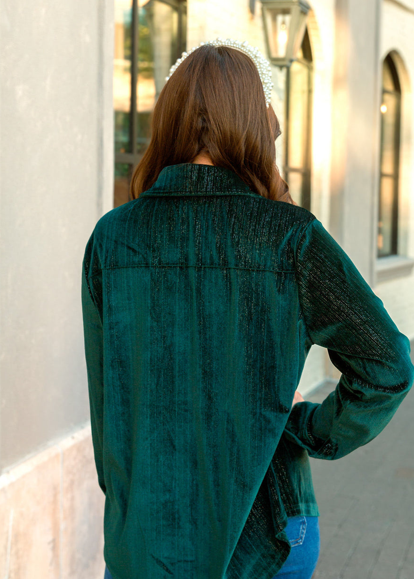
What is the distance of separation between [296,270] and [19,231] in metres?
1.47

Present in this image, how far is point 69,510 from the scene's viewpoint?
115 inches

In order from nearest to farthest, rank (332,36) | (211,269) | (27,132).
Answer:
1. (211,269)
2. (27,132)
3. (332,36)

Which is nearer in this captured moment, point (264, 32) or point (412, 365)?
point (412, 365)

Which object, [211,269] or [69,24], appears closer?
[211,269]

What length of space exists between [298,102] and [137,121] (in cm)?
260

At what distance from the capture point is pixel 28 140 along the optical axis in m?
2.60

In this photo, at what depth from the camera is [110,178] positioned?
318cm

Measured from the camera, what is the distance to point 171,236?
140 centimetres

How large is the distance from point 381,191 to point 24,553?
280 inches

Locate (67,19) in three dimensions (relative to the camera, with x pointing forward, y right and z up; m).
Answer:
(2.80, -0.51, 1.00)

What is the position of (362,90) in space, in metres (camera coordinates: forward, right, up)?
(7.36, 1.51, 1.93)

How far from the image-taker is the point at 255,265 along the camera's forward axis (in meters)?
1.36

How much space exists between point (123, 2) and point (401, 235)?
19.2ft

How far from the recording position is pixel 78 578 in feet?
9.80

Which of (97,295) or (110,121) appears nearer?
(97,295)

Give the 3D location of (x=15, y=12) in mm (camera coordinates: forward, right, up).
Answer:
(2475, -623, 902)

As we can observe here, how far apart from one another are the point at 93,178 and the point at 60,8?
663 millimetres

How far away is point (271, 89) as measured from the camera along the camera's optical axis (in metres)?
1.55

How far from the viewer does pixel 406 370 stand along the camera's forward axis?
1.42 metres

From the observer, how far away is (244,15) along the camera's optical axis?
5.19 meters

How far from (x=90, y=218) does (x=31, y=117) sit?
1.84 feet

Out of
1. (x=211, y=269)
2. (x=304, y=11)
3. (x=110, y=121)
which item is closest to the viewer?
(x=211, y=269)
